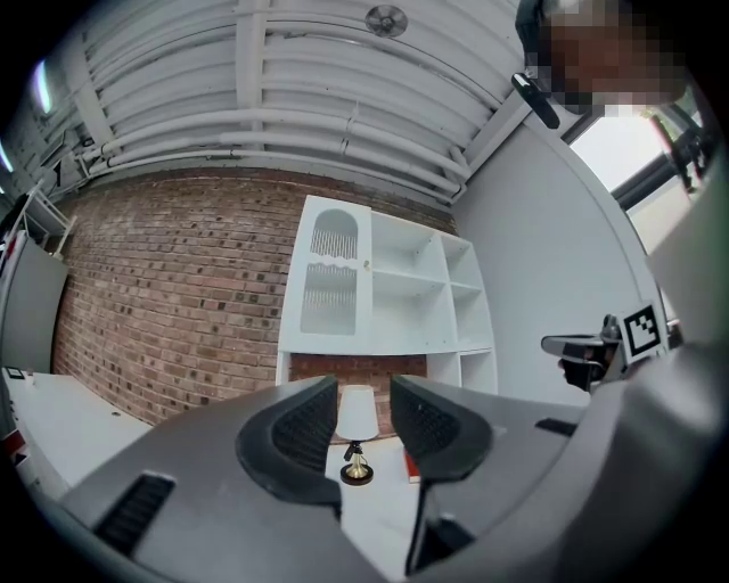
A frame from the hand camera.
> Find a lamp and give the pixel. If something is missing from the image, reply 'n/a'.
x=358, y=416
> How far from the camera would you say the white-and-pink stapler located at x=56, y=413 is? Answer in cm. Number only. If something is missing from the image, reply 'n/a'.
n/a
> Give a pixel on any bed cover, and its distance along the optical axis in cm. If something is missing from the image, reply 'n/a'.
n/a
